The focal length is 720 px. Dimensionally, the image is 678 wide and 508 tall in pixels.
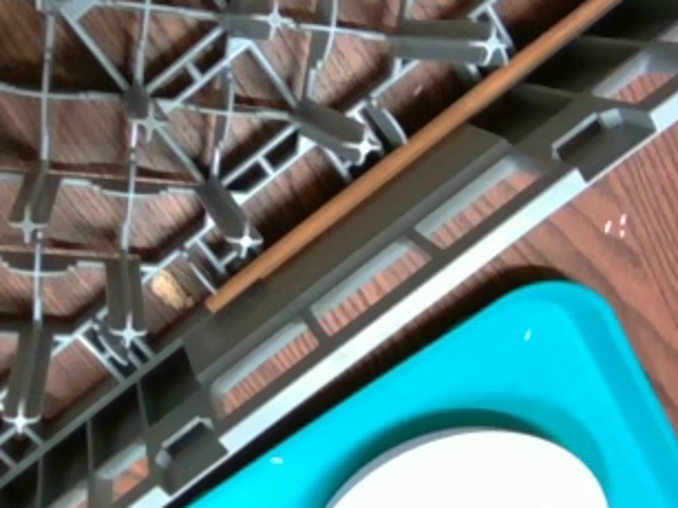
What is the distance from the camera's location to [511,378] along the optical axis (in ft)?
1.37

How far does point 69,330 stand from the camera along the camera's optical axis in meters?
0.32

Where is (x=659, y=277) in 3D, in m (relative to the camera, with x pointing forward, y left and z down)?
(0.430, -0.170, 0.014)

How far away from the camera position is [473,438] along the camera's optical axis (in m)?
0.41

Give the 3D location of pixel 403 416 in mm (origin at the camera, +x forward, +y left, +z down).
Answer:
(405, -34, 90)

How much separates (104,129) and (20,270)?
73mm

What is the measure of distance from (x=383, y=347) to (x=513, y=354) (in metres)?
0.07

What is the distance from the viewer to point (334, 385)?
0.39 m

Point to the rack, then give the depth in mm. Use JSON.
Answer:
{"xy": [191, 445], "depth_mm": 271}

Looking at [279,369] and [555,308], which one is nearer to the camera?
[279,369]

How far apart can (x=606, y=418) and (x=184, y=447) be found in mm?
275

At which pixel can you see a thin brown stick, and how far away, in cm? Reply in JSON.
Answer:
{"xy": [500, 80], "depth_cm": 33.3}

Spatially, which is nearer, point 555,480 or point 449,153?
point 449,153

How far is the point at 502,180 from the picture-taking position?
29.5 cm

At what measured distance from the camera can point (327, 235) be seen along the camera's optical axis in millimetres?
328

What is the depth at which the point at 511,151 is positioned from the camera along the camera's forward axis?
29.8 centimetres

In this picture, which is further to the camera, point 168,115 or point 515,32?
point 515,32

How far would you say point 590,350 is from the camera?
427mm

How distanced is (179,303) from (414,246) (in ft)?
0.40
